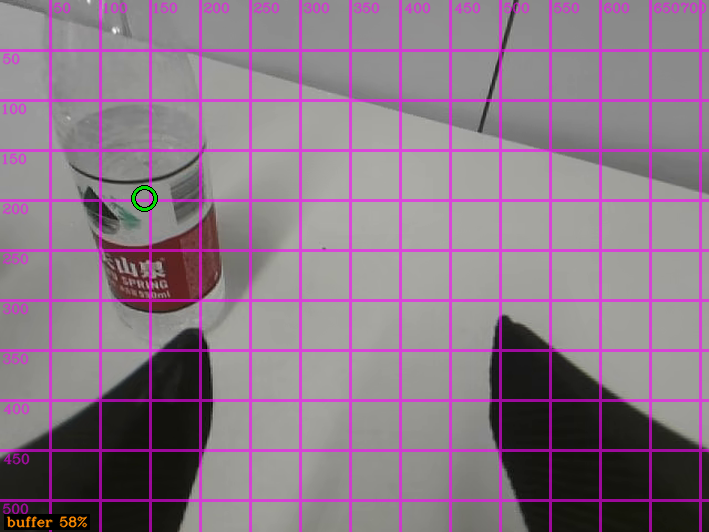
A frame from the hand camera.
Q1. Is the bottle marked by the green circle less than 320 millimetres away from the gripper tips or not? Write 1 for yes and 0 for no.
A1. 1

